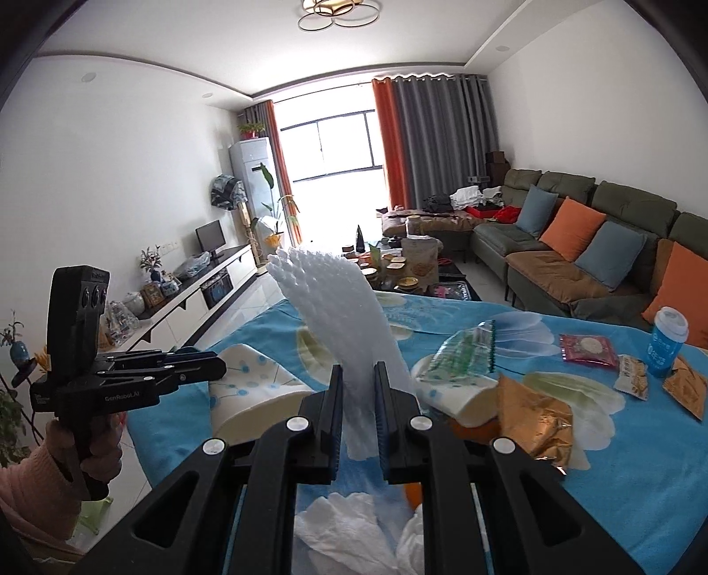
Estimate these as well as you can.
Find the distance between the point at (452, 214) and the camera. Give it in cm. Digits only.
250
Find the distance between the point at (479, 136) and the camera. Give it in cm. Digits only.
292
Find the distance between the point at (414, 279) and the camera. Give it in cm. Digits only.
105
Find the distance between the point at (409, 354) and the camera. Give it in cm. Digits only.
33
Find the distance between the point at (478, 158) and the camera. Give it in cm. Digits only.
304
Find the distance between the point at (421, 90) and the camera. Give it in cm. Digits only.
271
